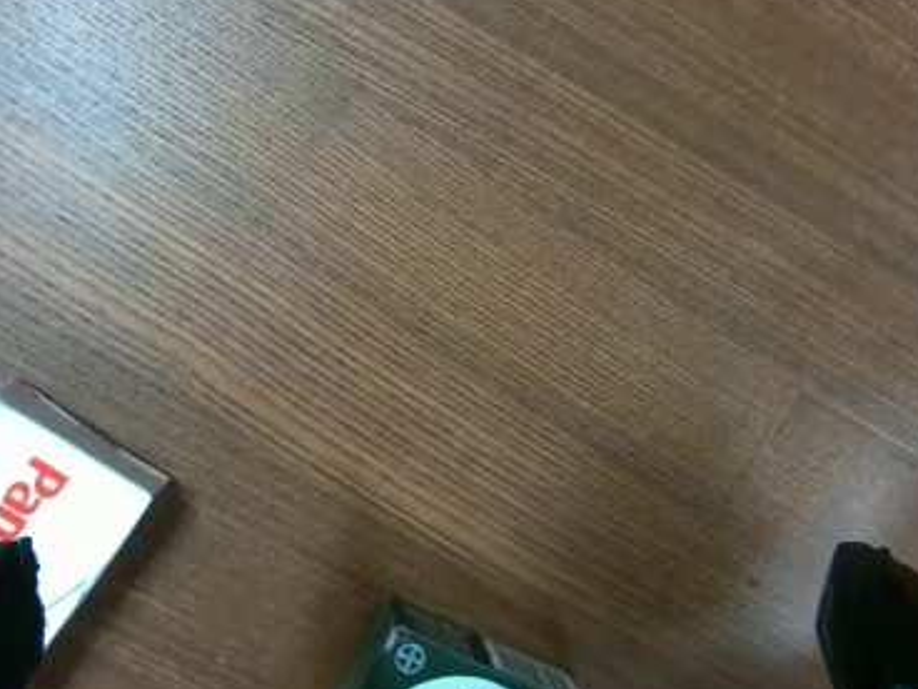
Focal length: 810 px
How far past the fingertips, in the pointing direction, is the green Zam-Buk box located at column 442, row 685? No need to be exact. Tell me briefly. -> 7 cm.
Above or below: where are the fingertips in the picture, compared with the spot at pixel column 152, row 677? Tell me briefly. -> The fingertips appear above the spot at pixel column 152, row 677 in the picture.
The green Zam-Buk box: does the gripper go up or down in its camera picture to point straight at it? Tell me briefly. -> Down, toward the green Zam-Buk box.
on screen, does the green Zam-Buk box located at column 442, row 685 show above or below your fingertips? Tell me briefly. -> The green Zam-Buk box located at column 442, row 685 appears below the fingertips in the image.
